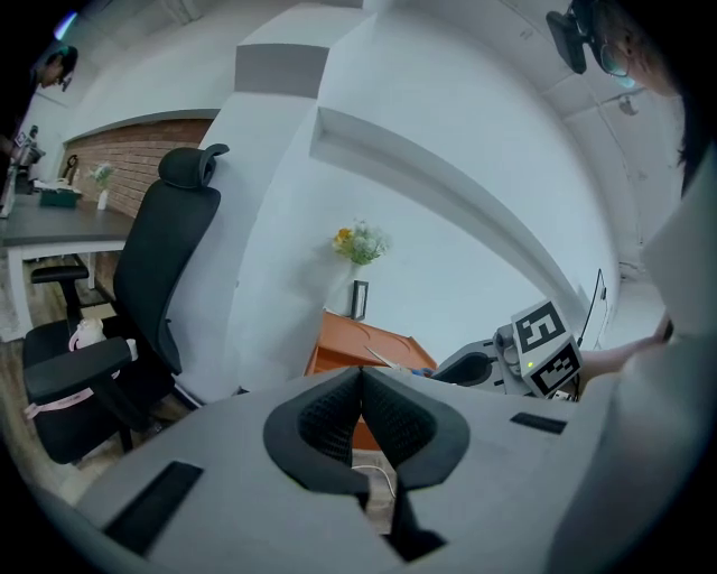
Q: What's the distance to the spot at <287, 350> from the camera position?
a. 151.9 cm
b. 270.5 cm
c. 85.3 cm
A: c
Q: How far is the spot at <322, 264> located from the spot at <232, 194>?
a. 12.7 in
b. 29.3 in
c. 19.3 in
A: c
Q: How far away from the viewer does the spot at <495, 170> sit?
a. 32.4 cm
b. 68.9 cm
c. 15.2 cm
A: b
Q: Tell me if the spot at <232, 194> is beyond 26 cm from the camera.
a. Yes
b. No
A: a
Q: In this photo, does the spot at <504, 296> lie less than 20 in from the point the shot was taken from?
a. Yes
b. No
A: b
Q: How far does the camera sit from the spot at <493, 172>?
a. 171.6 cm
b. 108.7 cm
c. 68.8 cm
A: c
